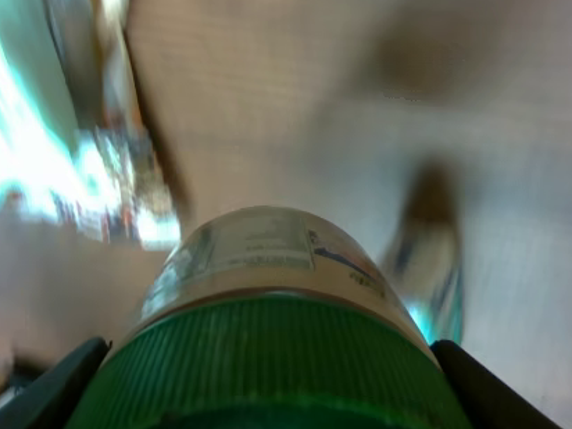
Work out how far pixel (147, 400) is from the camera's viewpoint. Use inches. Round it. 2 inches.
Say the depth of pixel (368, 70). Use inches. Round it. 7 inches.
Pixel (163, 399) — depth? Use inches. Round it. 2 inches.
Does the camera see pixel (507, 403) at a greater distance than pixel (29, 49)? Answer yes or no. No.
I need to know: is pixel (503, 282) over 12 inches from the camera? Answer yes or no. No.
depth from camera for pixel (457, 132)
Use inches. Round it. 7 inches.
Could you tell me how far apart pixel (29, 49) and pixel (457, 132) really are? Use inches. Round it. 6 inches.
